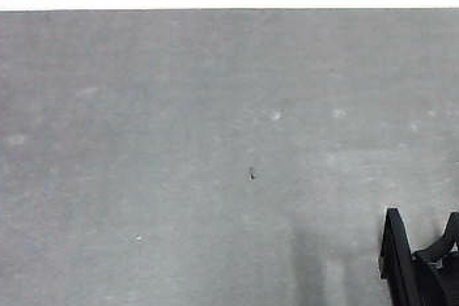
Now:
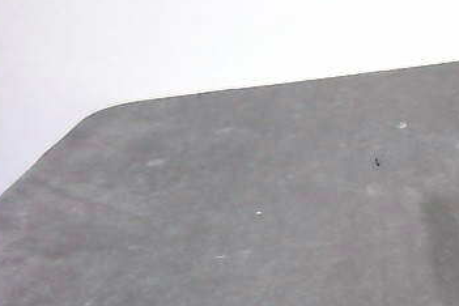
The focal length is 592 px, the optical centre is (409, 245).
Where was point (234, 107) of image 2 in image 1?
[92, 48]
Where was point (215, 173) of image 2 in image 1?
[85, 167]
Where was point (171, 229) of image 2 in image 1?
[53, 253]
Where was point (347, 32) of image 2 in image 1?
out of view
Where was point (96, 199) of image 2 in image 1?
out of view
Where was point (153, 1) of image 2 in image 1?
out of view
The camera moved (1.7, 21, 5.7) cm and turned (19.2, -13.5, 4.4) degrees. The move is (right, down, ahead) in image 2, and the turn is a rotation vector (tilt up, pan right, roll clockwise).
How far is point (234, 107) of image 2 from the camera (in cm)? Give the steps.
In image 1: (92, 48)
Lens distortion: small
Without the rotation = (92, 48) rotated by (-19.2, 13.5, -4.4) degrees = (259, 278)
Parallax in y = 278 - 107 = 171 px
Pixels from centre = 278 - 245 = 33 px
Depth = (focal length · move down - pixels from centre · move ahead) / parallax = (592 · 21 - 33 · 5.7) / 171 = (12432 - 188.1) / 171 = 12243.9 / 171 = 71.6 cm
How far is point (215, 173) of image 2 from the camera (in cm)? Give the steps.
In image 1: (85, 167)
Lens distortion: small
Without the rotation = (85, 167) rotated by (-19.2, 13.5, -4.4) degrees = (248, 385)
Parallax in y = 385 - 173 = 212 px
Pixels from centre = 385 - 245 = 140 px
Depth = (focal length · move down - pixels from centre · move ahead) / parallax = (592 · 21 - 140 · 5.7) / 212 = (12432 - 798) / 212 = 11634 / 212 = 54.9 cm
